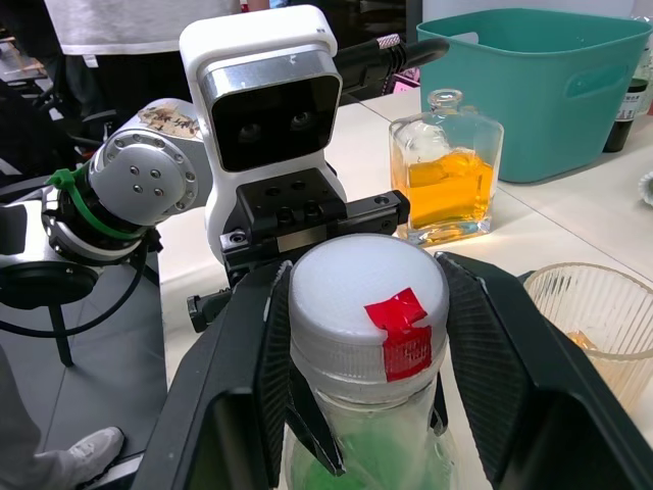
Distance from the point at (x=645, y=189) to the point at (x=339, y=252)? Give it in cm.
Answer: About 43.0 cm
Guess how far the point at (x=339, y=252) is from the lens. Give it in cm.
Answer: About 10.1 cm
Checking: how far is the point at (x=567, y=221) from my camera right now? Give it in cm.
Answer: About 40.6 cm
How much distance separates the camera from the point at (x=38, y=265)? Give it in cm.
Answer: About 25.8 cm
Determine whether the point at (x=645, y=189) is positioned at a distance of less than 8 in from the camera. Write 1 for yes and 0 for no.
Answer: 0
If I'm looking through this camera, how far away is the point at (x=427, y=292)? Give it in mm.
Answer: About 86 mm
